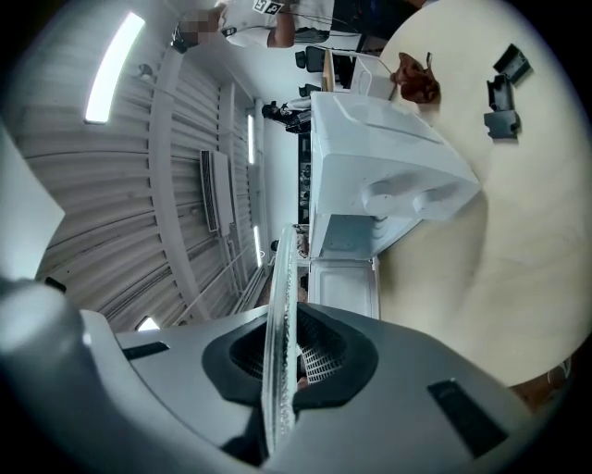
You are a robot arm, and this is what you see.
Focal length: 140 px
Looking at this photo, what's the depth of the surface at [349, 280] in m? Round it. Looking through the camera, the surface at [349, 280] is about 0.5 m away.
Report the depth value at the surface at [420, 237]. (Unit: m) Round it. By my estimate, the surface at [420, 237] is 0.3 m from the camera.
The surface at [178, 287] is less than 0.9 m from camera, true? Yes or no? No
What distance is the surface at [179, 207] from the camera at in m? Round it. The depth of the surface at [179, 207] is 1.9 m.
Give the depth of the surface at [275, 160] relative to the camera. (Unit: m) Round it. From where the picture was taken, the surface at [275, 160] is about 3.9 m away.
How far into the scene is the surface at [259, 198], counting from the camera in m? Round it. By my estimate, the surface at [259, 198] is 4.0 m from the camera.
